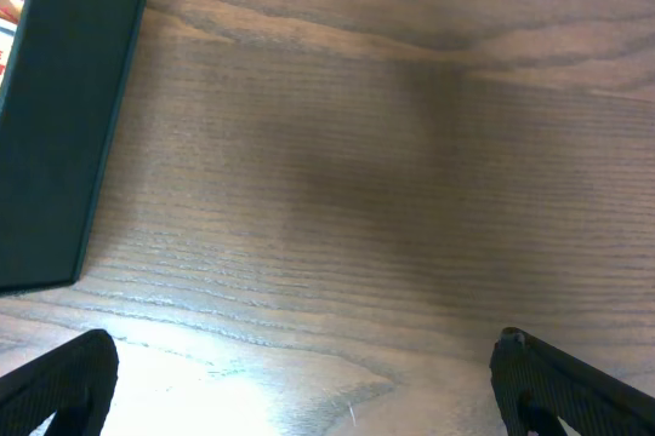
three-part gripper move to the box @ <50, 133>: Left by 4 in, up by 1 in, forward by 4 in
